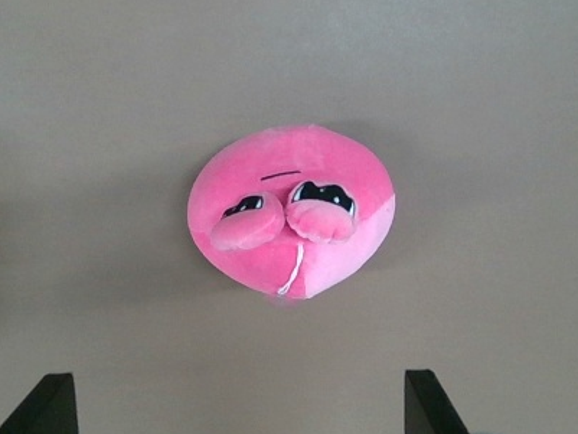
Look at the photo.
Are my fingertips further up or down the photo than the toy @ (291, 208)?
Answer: Down
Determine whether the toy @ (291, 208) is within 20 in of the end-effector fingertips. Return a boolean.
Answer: True
